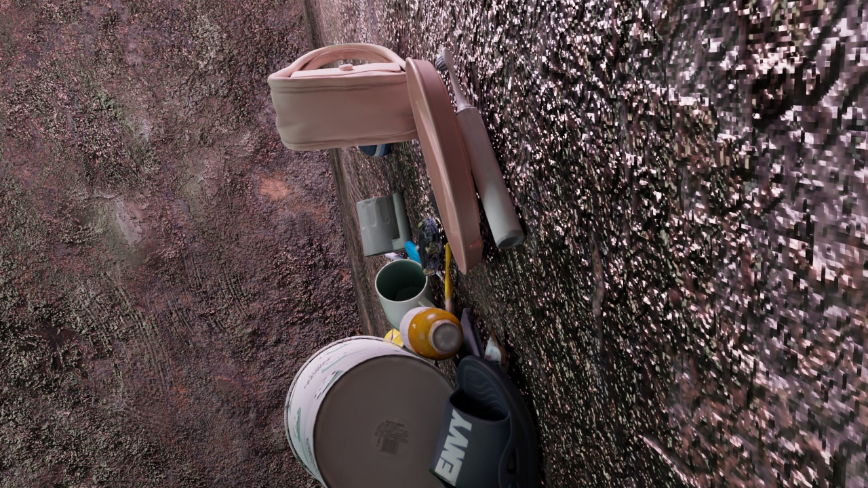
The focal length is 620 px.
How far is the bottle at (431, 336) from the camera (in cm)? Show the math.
Edge pixels: (399, 333), (463, 333)
True size across the line of sight ≈ 8.4 cm
Apparent size = 463 - 399 = 64 px
Depth = focal length × true size / apparent size = 620 × 8.4 / 64 = 81.4 cm
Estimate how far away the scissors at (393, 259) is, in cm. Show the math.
Edge pixels: (394, 252), (394, 339)
True size across the line of sight ≈ 17.3 cm
Apparent size = 339 - 252 = 87 px
Depth = focal length × true size / apparent size = 620 × 17.3 / 87 = 123.3 cm
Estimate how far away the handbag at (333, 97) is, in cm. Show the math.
Edge pixels: (271, 96), (409, 96)
True size across the line of sight ≈ 18.7 cm
Apparent size = 409 - 271 = 138 px
Depth = focal length × true size / apparent size = 620 × 18.7 / 138 = 84.0 cm
